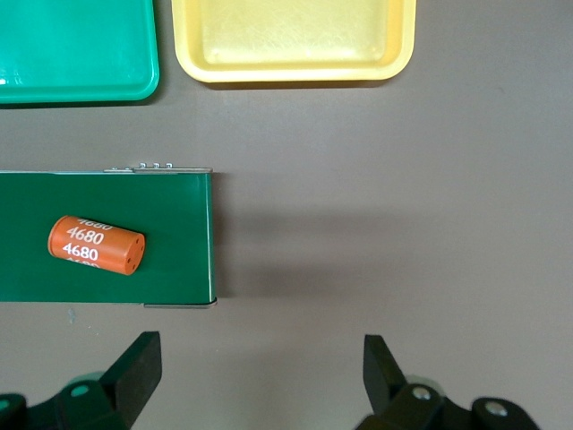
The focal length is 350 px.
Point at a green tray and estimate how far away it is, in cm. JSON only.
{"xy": [159, 202], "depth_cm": 37.6}
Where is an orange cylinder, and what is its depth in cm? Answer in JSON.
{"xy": [94, 244], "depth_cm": 36.1}
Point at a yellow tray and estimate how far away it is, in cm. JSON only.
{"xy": [229, 40], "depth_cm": 40.4}
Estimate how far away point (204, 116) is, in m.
0.423
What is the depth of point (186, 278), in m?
0.395
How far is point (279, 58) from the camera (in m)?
0.407
